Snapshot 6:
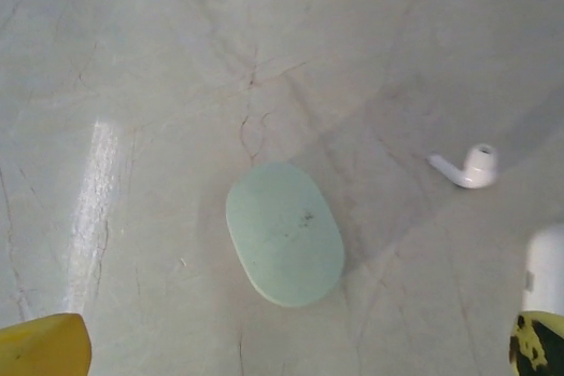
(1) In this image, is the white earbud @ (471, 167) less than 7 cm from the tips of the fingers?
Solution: No
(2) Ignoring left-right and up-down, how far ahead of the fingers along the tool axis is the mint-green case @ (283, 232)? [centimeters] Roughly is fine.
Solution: 8 cm
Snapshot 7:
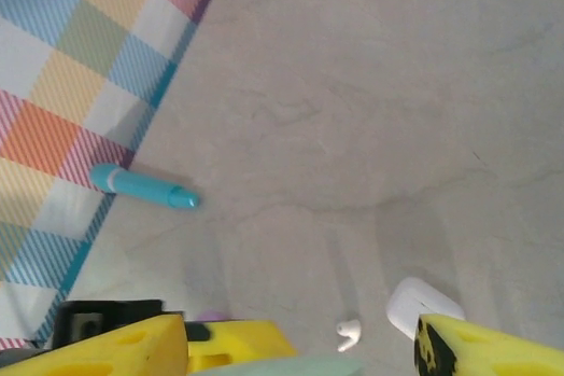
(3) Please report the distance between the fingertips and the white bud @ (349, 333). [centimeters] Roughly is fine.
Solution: 30 cm
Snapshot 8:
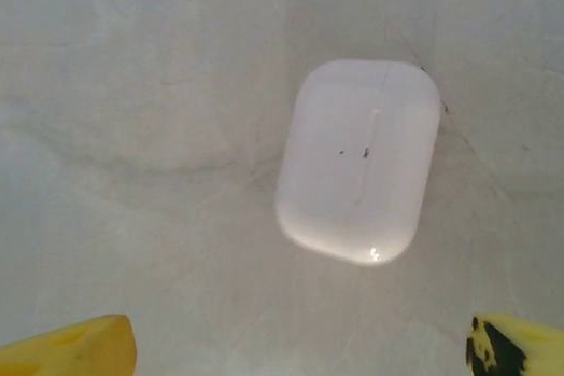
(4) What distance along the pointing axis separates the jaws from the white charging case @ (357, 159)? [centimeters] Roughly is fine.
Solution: 4 cm
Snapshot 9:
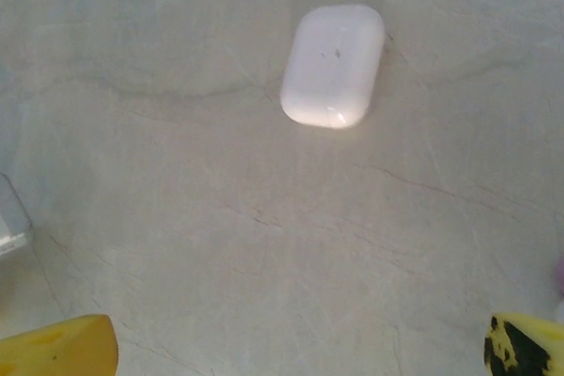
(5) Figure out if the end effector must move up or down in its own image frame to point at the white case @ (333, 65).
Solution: Up
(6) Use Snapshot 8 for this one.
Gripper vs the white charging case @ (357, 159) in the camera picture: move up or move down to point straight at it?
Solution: Up
